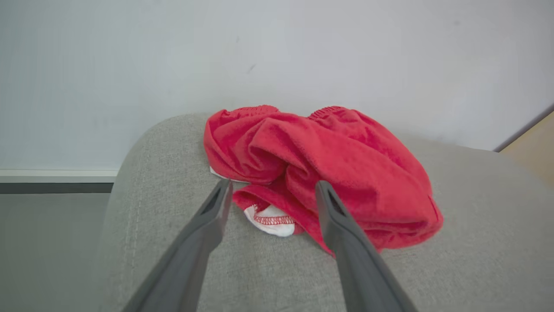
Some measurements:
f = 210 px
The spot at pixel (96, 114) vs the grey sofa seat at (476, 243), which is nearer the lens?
grey sofa seat at (476, 243)

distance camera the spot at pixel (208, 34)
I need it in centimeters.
29.9

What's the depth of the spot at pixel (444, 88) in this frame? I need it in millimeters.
475

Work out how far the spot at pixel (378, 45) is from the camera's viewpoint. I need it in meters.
0.364

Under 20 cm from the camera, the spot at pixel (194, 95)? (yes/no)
no

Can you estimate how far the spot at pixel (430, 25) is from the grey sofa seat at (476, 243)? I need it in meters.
0.372

